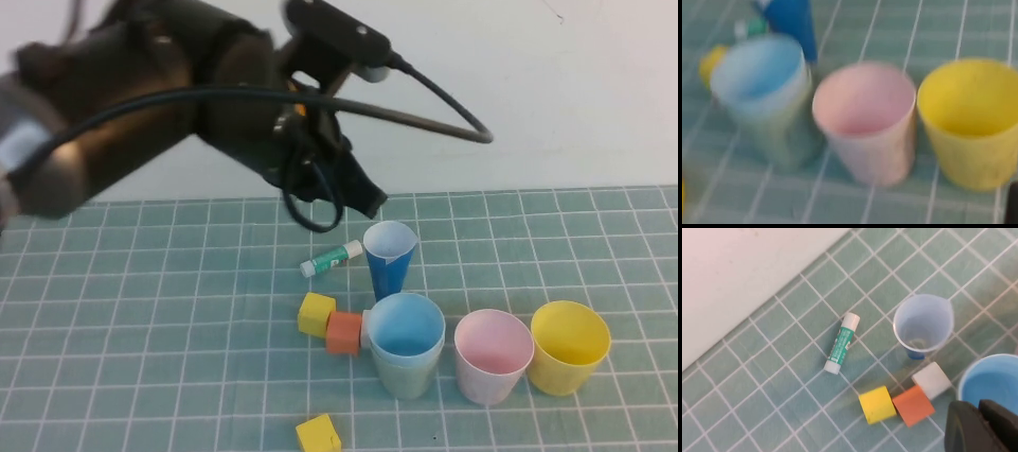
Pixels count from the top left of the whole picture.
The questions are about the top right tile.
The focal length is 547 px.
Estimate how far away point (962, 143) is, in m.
0.360
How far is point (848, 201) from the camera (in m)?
0.431
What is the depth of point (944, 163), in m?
0.406
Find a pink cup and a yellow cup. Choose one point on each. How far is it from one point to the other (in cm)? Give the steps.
Pink cup: pixel (865, 120), depth ~ 45.1 cm
Yellow cup: pixel (976, 120), depth ~ 43.4 cm
Offset in the image plane ~ 8.6 cm
Depth offset = 45.1 - 43.4 = 1.7 cm
Straight-line distance = sqrt(offset in the image plane**2 + depth offset**2) = sqrt(8.6**2 + 1.7**2) = 8.8 cm
